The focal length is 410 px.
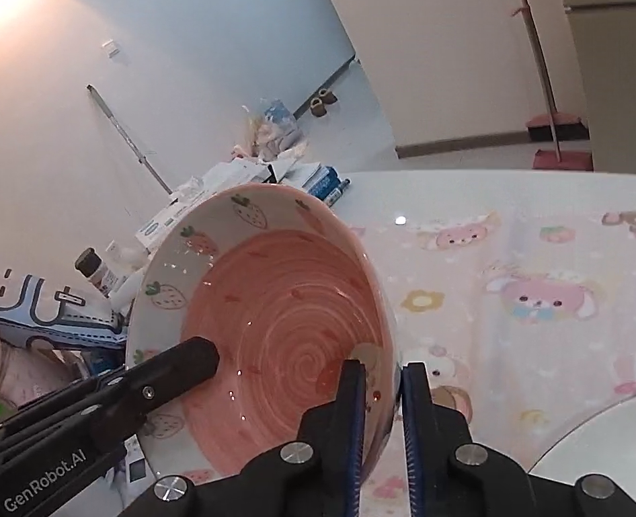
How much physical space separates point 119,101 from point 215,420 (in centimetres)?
233.3

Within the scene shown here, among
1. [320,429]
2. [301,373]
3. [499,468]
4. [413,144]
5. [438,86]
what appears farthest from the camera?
[413,144]

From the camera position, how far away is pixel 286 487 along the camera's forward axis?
0.07 metres

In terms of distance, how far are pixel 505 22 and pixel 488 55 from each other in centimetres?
15.9

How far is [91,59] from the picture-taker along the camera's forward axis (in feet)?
6.04

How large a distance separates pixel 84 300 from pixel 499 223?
18.77 inches

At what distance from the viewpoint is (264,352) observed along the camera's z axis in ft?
0.58

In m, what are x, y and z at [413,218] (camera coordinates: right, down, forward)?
(0.095, -0.040, 0.409)

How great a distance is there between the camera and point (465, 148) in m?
1.70

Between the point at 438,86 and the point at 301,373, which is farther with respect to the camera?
the point at 438,86

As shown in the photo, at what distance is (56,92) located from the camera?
1716 millimetres

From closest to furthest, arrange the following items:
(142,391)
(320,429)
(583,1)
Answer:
(320,429)
(142,391)
(583,1)

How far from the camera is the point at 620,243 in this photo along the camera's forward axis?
26.3 cm

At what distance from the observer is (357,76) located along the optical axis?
3.32m

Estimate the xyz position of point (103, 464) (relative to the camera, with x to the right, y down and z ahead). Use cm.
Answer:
(-6.9, 6.2, 10.5)

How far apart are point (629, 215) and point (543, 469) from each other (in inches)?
9.27

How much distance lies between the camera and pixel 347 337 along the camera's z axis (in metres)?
0.16

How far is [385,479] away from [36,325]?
39.8 centimetres

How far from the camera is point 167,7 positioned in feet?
7.06

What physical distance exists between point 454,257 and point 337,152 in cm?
209.9

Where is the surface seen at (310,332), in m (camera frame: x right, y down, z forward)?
(-0.003, 0.030, 0.169)

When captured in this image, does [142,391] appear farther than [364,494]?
No

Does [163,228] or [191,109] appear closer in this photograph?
[163,228]
